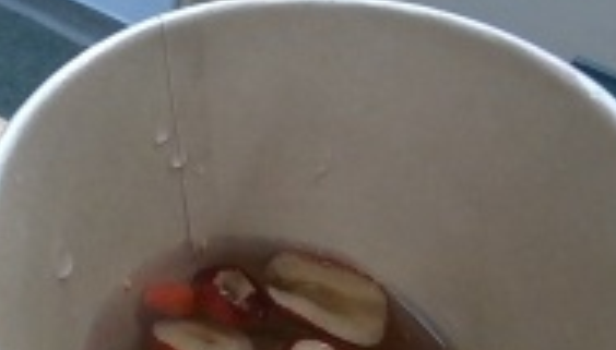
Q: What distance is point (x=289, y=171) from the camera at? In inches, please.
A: 4.9 inches.
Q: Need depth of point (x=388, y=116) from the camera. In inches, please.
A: 4.5 inches.
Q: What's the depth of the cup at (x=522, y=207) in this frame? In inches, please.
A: 3.9 inches.
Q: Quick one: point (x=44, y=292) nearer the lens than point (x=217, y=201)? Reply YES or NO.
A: YES.
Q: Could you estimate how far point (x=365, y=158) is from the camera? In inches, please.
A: 4.8 inches.
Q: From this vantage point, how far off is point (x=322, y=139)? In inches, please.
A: 4.7 inches.
